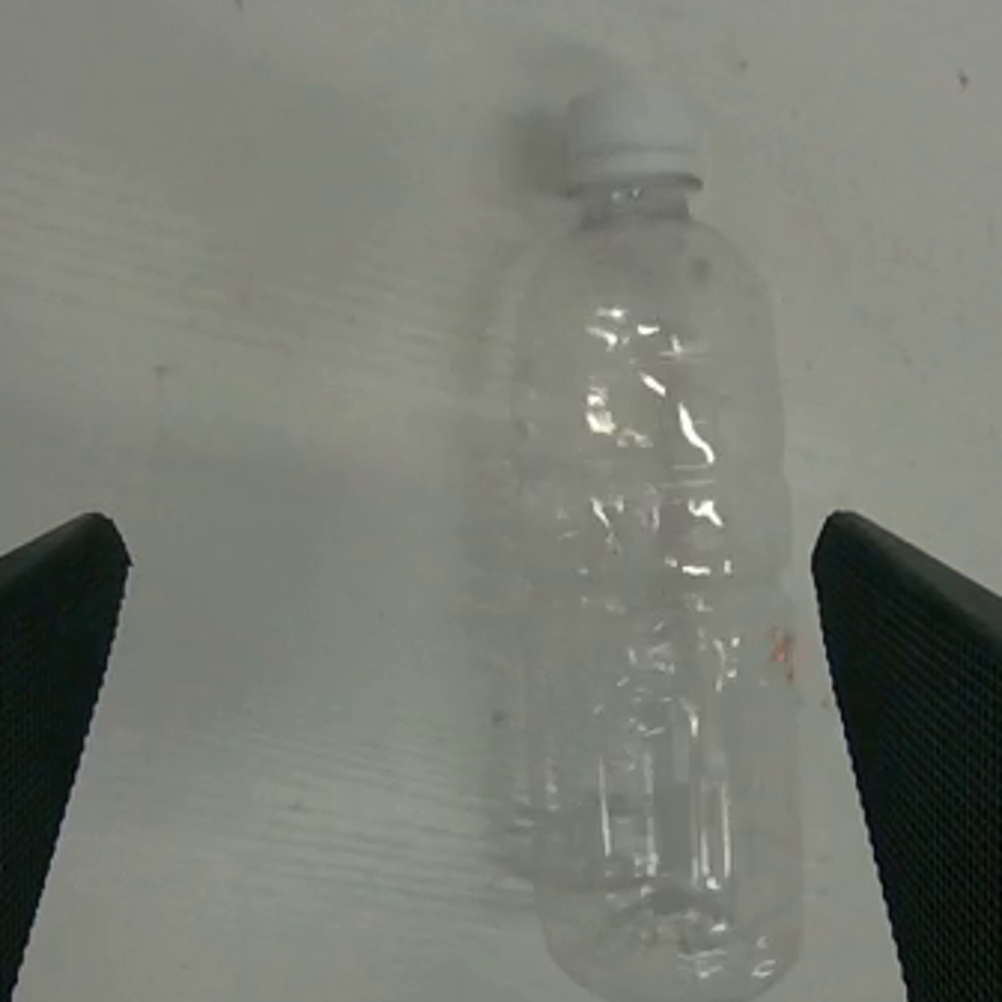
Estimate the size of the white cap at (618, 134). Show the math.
Real size ≈ 3.4 cm
Edges: (571, 137), (693, 130)
Size in the image = √((693 − 571)² + (137 − 130)²) = 122 px
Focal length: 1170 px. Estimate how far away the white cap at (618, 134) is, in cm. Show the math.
Depth = focal length × real size ÷ size in the image = 1170 × 3.4 ÷ 122 = 32.6 cm
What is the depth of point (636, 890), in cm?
31.5
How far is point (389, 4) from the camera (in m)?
0.293
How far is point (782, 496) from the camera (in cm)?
32.3
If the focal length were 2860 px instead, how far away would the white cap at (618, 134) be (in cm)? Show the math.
Depth = focal length × real size ÷ size in the image = 2860 × 3.4 ÷ 122 = 79.7 cm
